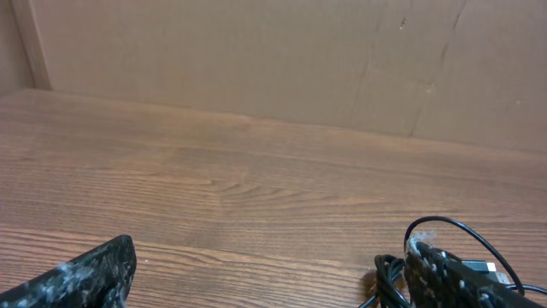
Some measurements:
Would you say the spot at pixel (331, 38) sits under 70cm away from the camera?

Yes.

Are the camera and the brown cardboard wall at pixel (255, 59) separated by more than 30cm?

Yes.

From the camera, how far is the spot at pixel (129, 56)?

57.3cm.

